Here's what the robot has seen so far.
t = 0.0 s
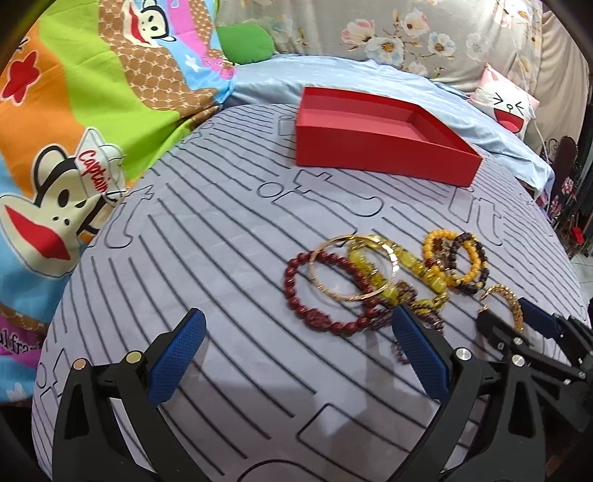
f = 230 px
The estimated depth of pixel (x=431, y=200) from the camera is 21.7 cm.
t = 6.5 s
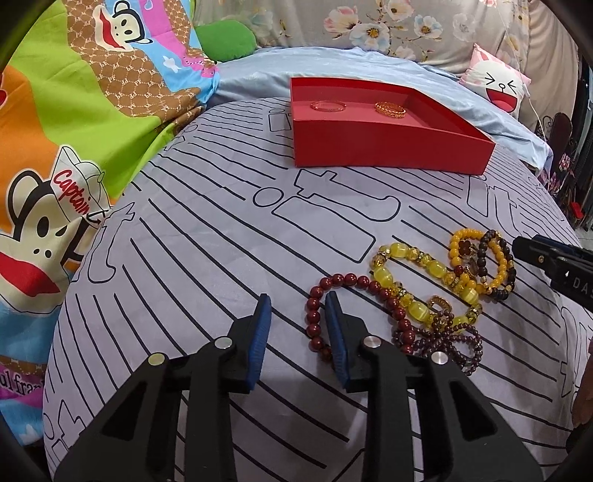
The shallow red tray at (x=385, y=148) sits 19.4 cm from the camera.
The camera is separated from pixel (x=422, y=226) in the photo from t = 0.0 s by 19.1 cm.
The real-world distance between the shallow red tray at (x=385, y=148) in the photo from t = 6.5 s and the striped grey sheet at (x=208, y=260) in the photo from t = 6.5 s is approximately 18.3 cm.
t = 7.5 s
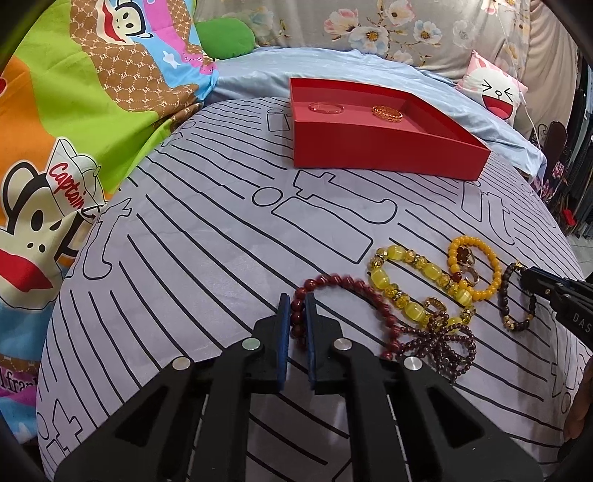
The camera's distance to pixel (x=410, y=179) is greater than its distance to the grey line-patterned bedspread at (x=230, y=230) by 4.9 cm.
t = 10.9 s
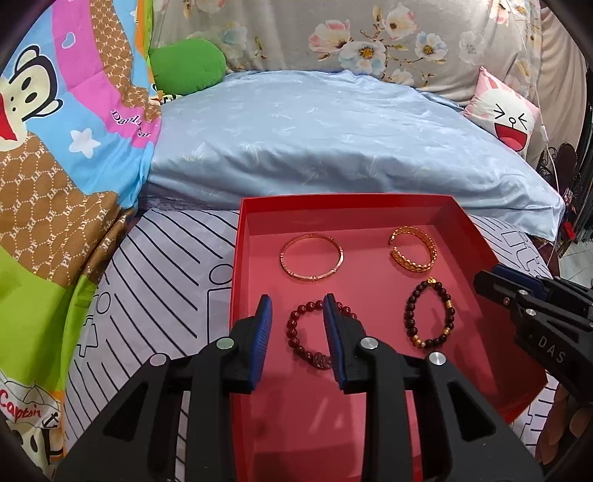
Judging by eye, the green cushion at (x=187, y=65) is 58.6 cm from the camera.
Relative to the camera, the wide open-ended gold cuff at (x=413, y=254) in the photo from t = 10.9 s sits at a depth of 22.4 cm.
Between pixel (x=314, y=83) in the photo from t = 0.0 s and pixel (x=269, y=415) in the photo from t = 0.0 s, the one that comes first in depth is pixel (x=269, y=415) in the photo from t = 0.0 s.
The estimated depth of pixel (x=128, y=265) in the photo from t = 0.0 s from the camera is 15.3 cm.
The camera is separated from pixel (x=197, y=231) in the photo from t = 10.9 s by 24.3 cm.
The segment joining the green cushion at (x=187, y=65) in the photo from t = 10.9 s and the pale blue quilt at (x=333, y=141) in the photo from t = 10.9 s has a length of 72.6 cm.
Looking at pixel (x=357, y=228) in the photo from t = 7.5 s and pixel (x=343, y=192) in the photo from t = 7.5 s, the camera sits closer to pixel (x=357, y=228) in the photo from t = 7.5 s.
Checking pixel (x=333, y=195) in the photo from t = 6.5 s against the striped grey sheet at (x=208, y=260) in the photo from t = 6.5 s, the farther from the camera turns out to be pixel (x=333, y=195) in the photo from t = 6.5 s.
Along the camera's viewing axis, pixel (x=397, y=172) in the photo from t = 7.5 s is 21.8 cm out.
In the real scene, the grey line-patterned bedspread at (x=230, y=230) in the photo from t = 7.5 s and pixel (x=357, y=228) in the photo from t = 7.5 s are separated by 9.4 cm, point to point.
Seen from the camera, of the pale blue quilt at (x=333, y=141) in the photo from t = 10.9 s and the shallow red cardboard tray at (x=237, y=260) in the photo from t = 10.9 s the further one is the pale blue quilt.
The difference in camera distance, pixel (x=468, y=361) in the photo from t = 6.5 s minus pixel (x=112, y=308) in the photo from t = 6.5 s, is -2.7 cm.
